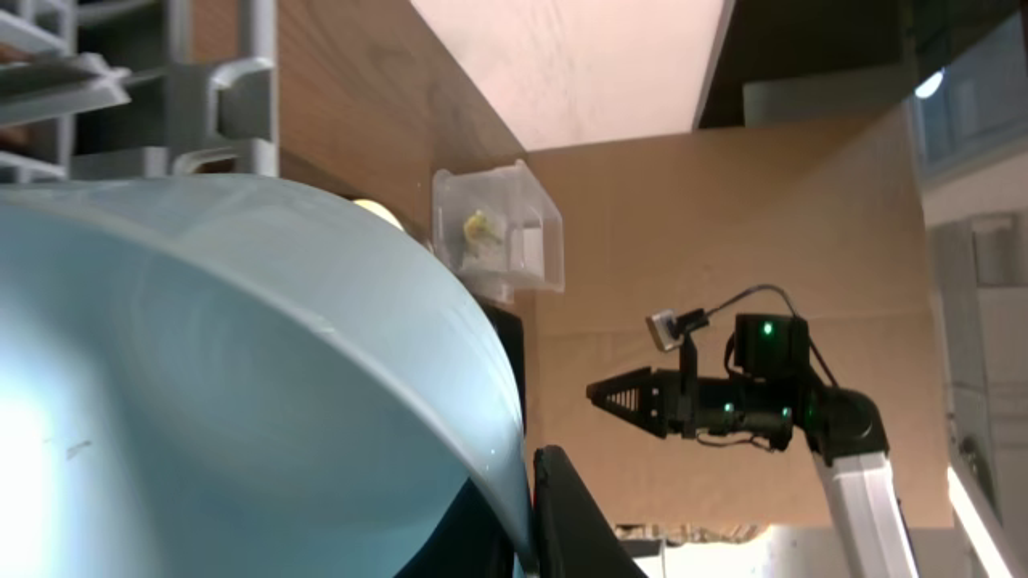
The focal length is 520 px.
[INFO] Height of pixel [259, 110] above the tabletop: 98 mm.
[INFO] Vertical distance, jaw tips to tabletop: 207 mm.
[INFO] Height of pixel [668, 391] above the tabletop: 248 mm.
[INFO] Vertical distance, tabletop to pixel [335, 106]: 0 mm.
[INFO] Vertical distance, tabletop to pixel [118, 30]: 34 mm.
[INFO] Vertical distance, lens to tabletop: 233 mm.
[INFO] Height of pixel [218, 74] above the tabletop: 84 mm.
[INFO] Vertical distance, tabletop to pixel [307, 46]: 0 mm.
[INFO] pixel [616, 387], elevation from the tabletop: 198 mm.
